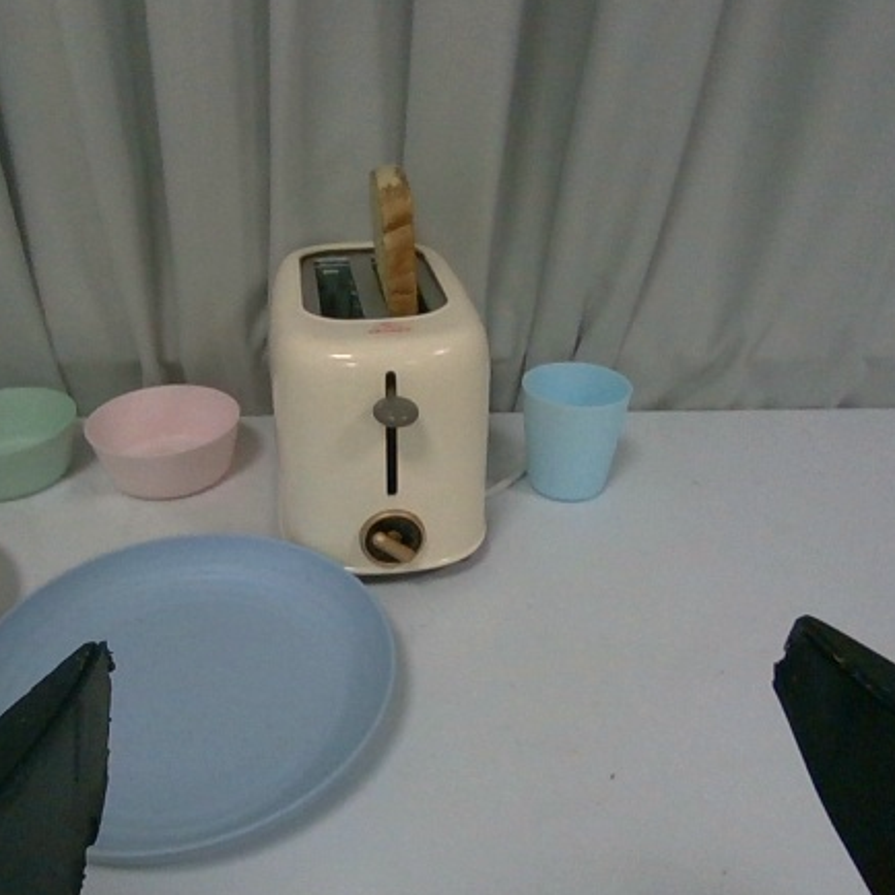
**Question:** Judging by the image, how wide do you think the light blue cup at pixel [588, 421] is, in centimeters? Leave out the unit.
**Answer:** 6.5

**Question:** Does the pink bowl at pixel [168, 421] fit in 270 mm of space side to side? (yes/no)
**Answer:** Yes.

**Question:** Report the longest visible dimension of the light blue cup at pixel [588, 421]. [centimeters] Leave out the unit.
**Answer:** 10.3

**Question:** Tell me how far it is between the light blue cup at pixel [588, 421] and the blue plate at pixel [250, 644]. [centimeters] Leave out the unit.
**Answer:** 27.1

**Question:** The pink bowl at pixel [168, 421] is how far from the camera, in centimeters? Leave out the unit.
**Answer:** 67.9

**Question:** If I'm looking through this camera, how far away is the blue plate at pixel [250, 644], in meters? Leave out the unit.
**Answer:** 0.476

